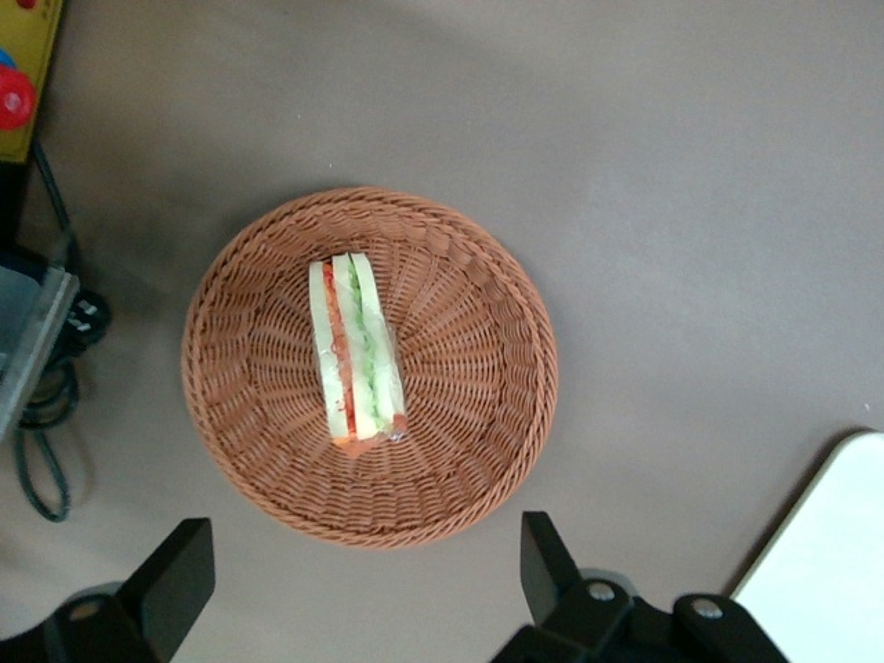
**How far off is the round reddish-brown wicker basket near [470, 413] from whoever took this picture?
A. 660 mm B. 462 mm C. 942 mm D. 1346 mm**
B. 462 mm

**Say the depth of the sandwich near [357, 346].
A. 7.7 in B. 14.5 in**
B. 14.5 in

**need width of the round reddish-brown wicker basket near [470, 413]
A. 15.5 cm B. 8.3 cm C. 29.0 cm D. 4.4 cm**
C. 29.0 cm

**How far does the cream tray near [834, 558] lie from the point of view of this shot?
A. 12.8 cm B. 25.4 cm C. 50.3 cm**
C. 50.3 cm

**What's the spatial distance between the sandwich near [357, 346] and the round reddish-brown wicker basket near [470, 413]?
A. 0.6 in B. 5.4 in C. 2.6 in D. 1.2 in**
B. 5.4 in

